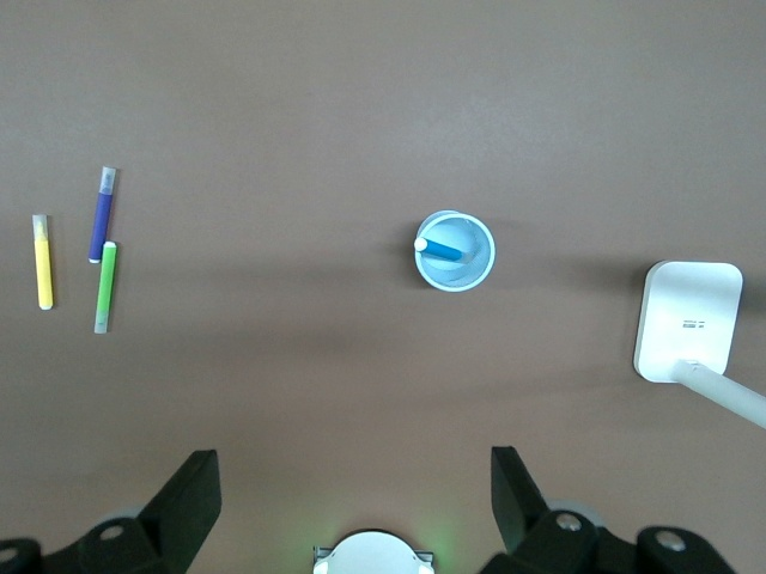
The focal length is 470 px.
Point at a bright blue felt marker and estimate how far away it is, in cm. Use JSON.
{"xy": [108, 173], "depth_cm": 60.9}
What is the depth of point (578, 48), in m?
0.564
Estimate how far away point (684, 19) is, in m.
0.553
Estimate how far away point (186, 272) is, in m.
0.638
